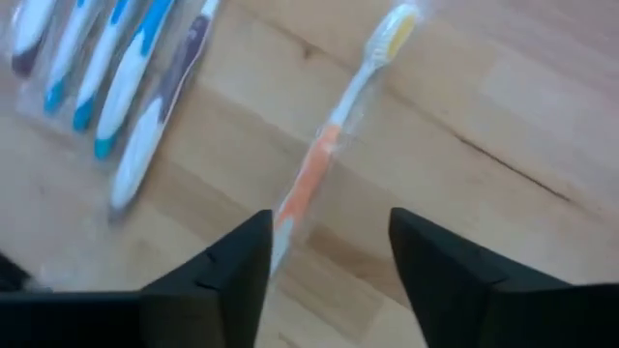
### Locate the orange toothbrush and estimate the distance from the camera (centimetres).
column 333, row 145, 15.9 cm

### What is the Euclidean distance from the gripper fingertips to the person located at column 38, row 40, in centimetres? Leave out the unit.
Person not found

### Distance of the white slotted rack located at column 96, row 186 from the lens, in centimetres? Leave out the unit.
White slotted rack not visible

